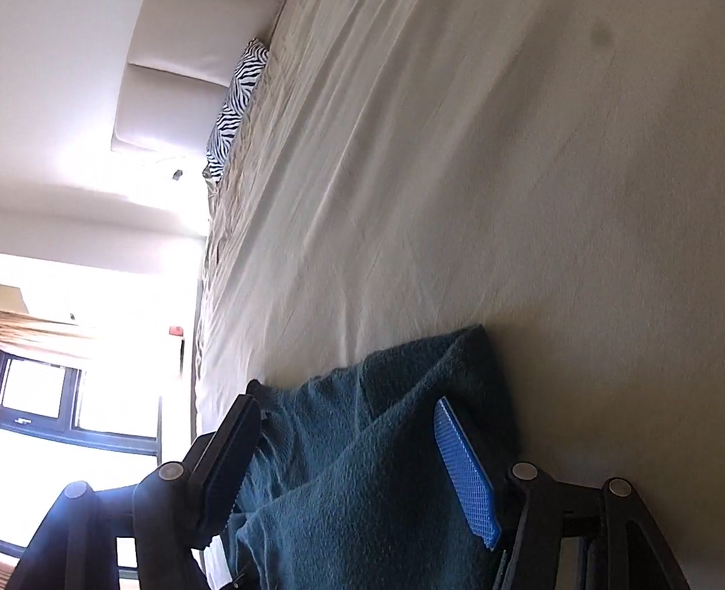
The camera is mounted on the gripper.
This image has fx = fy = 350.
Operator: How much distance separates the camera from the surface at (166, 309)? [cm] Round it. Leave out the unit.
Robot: 233
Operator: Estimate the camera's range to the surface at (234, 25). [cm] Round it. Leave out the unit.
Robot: 105
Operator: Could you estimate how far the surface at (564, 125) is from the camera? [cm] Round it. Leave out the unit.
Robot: 10
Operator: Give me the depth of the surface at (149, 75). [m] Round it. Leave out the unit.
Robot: 1.14
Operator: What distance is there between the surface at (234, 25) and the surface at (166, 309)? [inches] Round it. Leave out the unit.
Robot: 79
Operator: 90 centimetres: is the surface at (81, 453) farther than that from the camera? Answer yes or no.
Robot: yes
